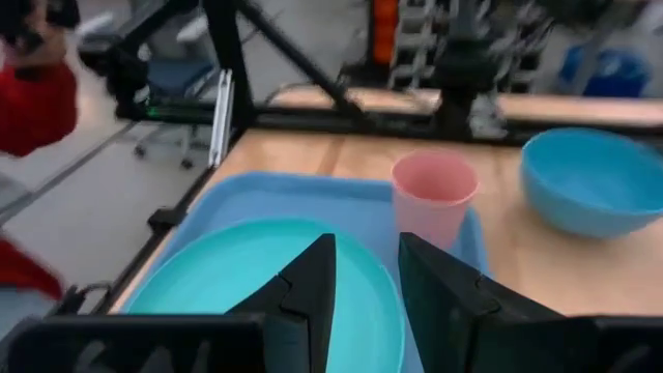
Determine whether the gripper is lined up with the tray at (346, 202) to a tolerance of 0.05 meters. no
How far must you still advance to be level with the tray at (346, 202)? 32.0 centimeters
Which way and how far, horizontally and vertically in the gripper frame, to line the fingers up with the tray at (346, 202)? right: 0.5 centimeters; down: 12.1 centimeters
